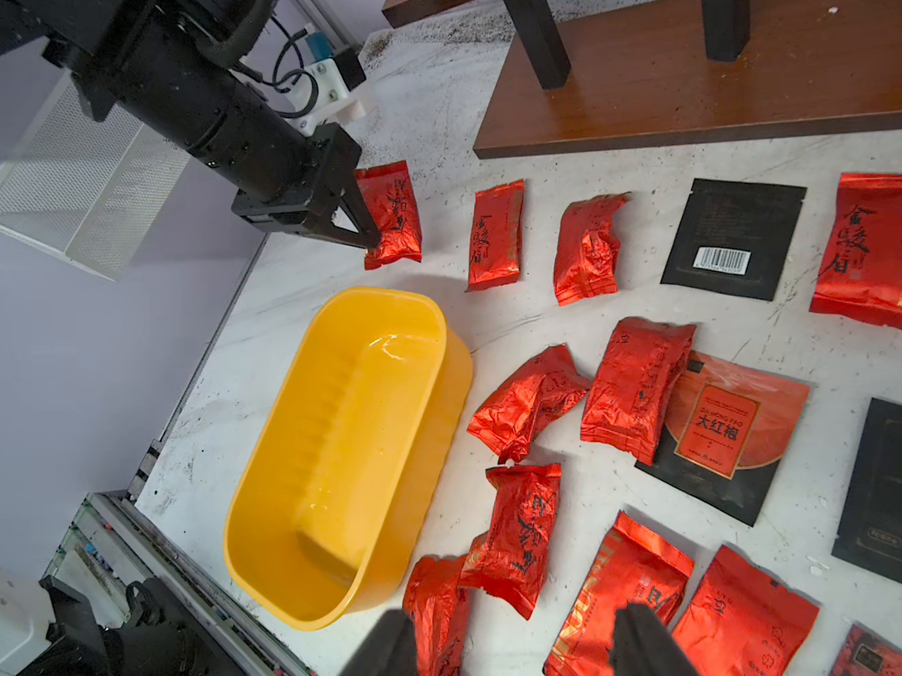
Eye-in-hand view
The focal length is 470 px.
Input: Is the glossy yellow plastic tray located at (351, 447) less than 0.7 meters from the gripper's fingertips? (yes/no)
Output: yes
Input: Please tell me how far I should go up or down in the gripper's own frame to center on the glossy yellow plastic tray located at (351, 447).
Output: down: 0.175 meters
